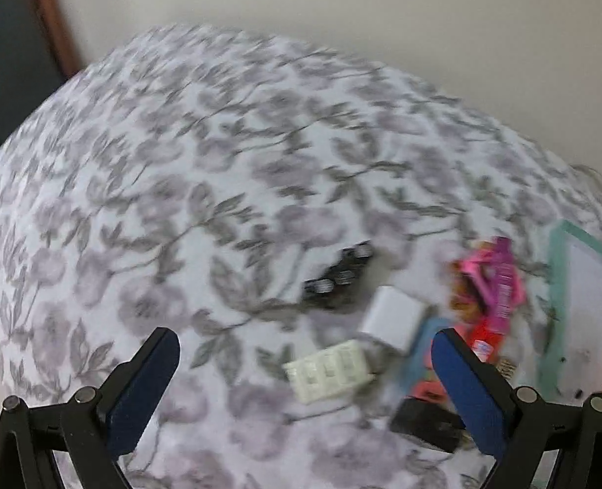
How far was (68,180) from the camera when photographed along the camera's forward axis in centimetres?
31.4

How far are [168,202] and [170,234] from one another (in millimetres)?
39

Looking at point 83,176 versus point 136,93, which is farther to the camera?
point 136,93

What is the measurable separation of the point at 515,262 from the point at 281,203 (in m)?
0.26

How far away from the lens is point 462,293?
9.17 inches

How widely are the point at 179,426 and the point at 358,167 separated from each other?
0.30 metres

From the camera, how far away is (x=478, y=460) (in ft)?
0.59

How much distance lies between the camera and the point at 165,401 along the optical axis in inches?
8.12

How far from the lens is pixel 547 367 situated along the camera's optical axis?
0.664 feet

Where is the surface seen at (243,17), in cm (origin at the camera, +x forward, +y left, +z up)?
(49.2, 12.1, 47.1)

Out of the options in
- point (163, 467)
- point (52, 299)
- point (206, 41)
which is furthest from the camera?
point (206, 41)

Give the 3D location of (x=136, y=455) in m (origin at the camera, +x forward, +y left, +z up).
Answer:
(0.180, 0.138, -0.177)

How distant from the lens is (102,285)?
251 millimetres

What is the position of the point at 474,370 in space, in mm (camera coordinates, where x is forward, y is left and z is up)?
(77, -54, -39)

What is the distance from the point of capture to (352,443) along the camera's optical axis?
0.643 feet

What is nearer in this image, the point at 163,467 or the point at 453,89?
the point at 163,467

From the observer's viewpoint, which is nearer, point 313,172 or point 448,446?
point 448,446

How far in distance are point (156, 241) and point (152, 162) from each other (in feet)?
0.37

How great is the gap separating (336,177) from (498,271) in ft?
0.61

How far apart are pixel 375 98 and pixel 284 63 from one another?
6.35 inches

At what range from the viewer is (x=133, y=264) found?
262mm

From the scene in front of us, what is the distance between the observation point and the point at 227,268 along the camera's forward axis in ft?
0.86

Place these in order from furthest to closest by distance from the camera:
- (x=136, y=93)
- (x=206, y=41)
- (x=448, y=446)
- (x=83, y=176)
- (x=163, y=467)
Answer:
(x=206, y=41)
(x=136, y=93)
(x=83, y=176)
(x=163, y=467)
(x=448, y=446)
